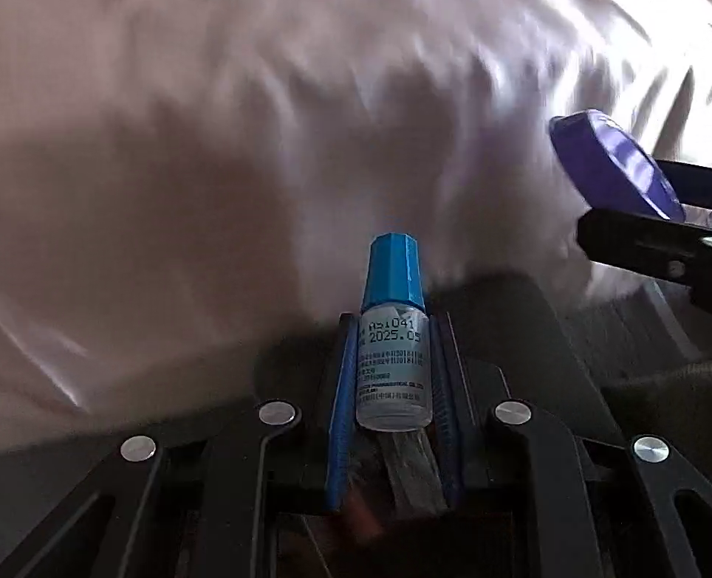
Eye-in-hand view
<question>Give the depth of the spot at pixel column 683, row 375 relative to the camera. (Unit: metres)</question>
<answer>The camera sees the spot at pixel column 683, row 375 at a depth of 0.258 m.</answer>
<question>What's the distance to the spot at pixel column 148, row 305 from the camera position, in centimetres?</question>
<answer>The camera sees the spot at pixel column 148, row 305 at a depth of 20.8 cm.</answer>
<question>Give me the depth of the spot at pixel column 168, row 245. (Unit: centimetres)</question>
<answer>The estimated depth of the spot at pixel column 168, row 245 from the camera is 18.0 cm.</answer>
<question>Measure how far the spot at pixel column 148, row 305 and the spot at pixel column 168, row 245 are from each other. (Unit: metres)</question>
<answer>The segment joining the spot at pixel column 148, row 305 and the spot at pixel column 168, row 245 has a length of 0.045 m.</answer>
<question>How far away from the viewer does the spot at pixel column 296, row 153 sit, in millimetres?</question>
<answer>The camera sees the spot at pixel column 296, row 153 at a depth of 163 mm.</answer>
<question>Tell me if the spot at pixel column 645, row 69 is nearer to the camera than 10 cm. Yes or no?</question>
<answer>No.</answer>
